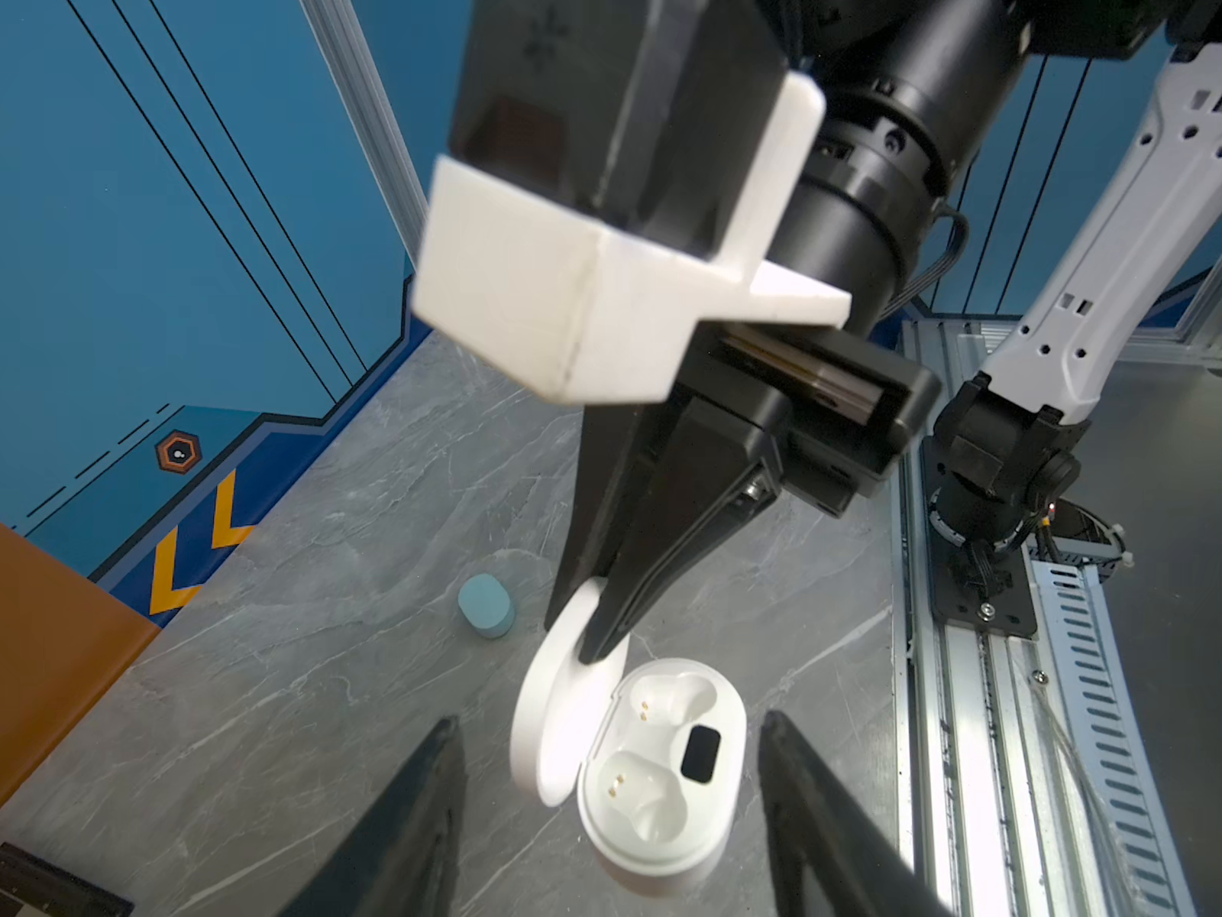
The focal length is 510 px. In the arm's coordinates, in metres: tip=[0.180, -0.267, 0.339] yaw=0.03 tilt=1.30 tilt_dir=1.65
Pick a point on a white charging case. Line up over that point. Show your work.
White charging case: at (663, 781)
Where the gripper would land: (650, 826)
Error right in the picture ≈ 0.004 m
Error up in the picture ≈ 0.010 m
Picture right, in the arm's axes = (cos(yaw), sin(yaw)) = (cos(0.03), sin(0.03)) = (1.000, 0.030)
Picture up, in the arm's axes = (-sin(yaw), cos(yaw)) = (-0.030, 1.000)
Move = error right × picture right + error up × picture up = 0.004 × (1.000, 0.030) + 0.010 × (-0.030, 1.000) = (0.004, 0.010) m
New position = tip + move = (0.180, -0.267) + (0.004, 0.010) = (0.184, -0.257) m
Distance to move = √(0.004² + 0.010²) = 0.011 m
Lined up already (within 0.02 m)? 0.011 < 0.02, so yes
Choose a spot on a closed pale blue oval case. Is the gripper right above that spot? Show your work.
Closed pale blue oval case: at (487, 605)
Where the gripper would land: (650, 826)
Error right in the picture ≈ -0.168 m
Error up in the picture ≈ 0.223 m
Picture right, in the arm's axes = (cos(yaw), sin(yaw)) = (cos(0.03), sin(0.03)) = (1.000, 0.030)
Picture up, in the arm's axes = (-sin(yaw), cos(yaw)) = (-0.030, 1.000)
Move = error right × picture right + error up × picture up = -0.168 × (1.000, 0.030) + 0.223 × (-0.030, 1.000) = (-0.175, 0.218) m
New position = tip + move = (0.180, -0.267) + (-0.175, 0.218) = (0.005, -0.049) m
Distance to move = √((-0.175)² + 0.218²) = 0.280 m
Lined up (within 0.02 m)? 0.280 ≥ 0.02, so no
